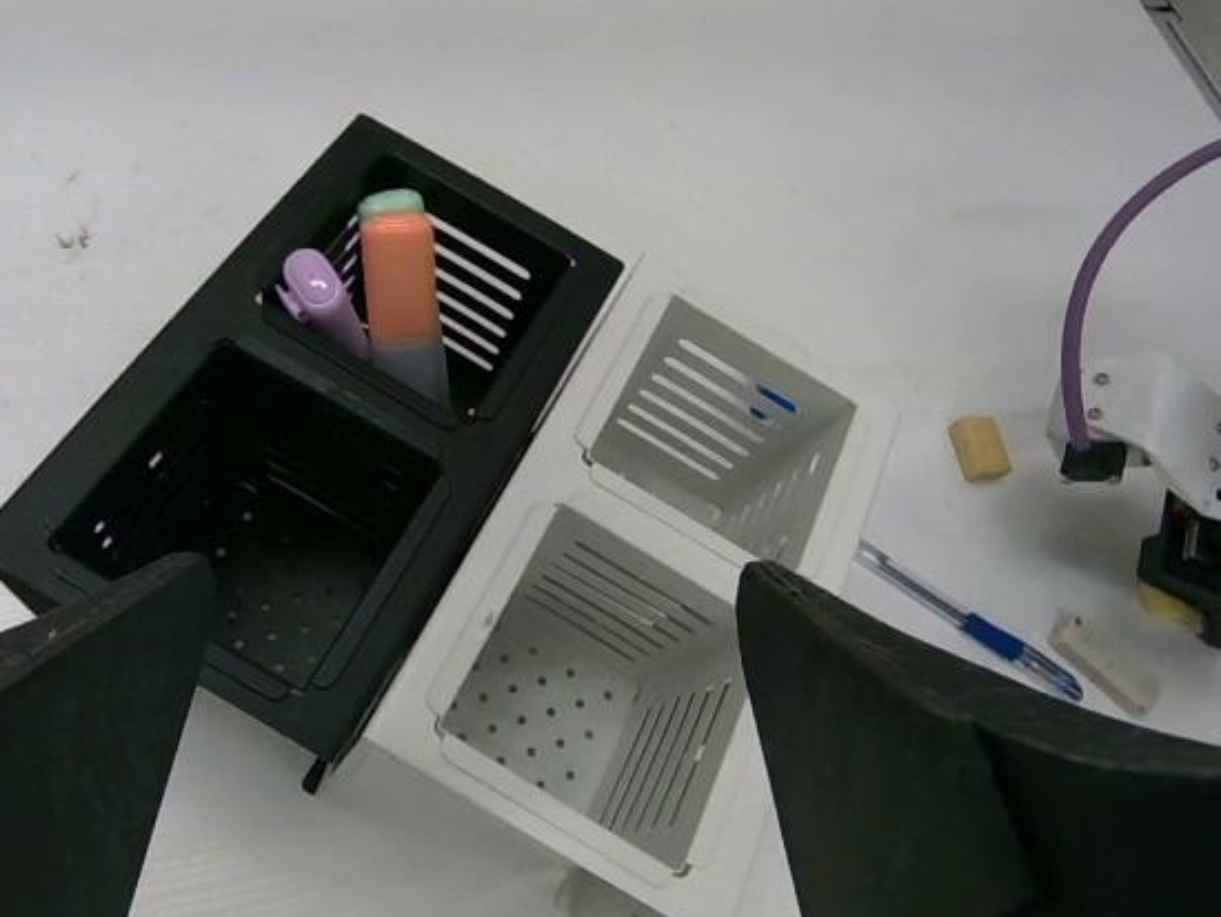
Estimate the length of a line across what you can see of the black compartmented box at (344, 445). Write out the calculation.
Real size ≈ 10.5 cm
Edge pixels: (157, 337), (478, 523)
Size in the image = √((478 - 157)² + (523 - 337)²) = 371 px
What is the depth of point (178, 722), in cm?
13.6
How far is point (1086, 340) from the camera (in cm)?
52.2
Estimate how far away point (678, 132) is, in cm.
51.4
